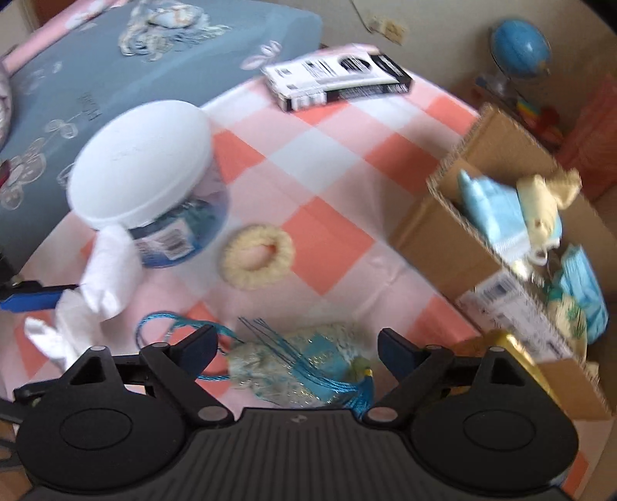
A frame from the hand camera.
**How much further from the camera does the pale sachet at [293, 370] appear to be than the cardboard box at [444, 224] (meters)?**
0.024

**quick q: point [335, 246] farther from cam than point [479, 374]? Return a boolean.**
True

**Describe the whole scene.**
A black gripper is held over a table with a pink and white checked cloth. On the cloth are a sheer pouch with teal cords, a beige ring, a tub with a white lid and a black and white box, with an open cardboard box of soft-looking items to the right. Behind the table are a blue fabric surface and a small globe.

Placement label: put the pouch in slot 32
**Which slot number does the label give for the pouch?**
The label says slot 32.

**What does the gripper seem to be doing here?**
Picking up a small item

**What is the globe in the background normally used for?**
It is used for looking at where countries and oceans are on Earth.

